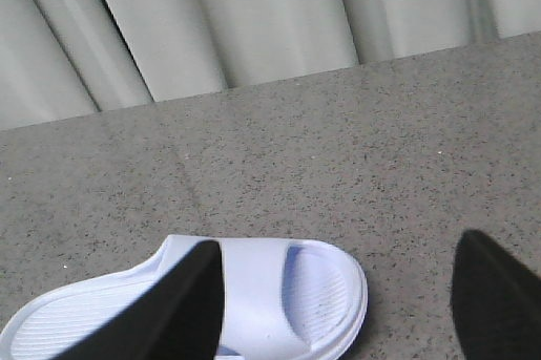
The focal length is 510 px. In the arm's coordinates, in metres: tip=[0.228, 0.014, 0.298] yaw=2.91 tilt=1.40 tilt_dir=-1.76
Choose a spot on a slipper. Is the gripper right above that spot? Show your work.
Slipper: at (264, 301)
Where the gripper would land: below the image
Gap right in the image ≈ -0.076 m
Gap up in the image ≈ 0.122 m
Image right, in the arm's axes = (cos(yaw), sin(yaw)) = (cos(2.91), sin(2.91)) = (-0.973, 0.230)
Image up, in the arm's axes = (-sin(yaw), cos(yaw)) = (-0.230, -0.973)
Move = gap right × image right + gap up × image up = -0.076 × (-0.973, 0.230) + 0.122 × (-0.230, -0.973) = (0.046, -0.136) m
New position = tip + move = (0.228, 0.014) + (0.046, -0.136) = (0.274, -0.122) m
Distance to move = √(0.046² + (-0.136)²) = 0.144 m
Lined up (within 0.02 m)? 0.144 ≥ 0.02, so no
